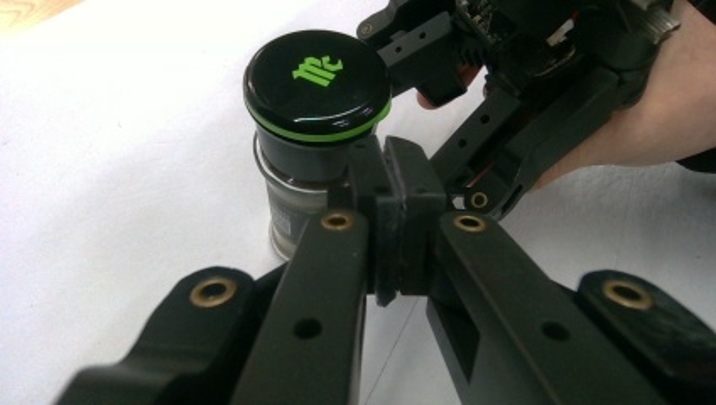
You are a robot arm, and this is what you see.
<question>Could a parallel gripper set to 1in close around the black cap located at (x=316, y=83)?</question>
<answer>no</answer>
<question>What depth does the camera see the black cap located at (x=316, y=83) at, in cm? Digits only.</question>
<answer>9.8</answer>
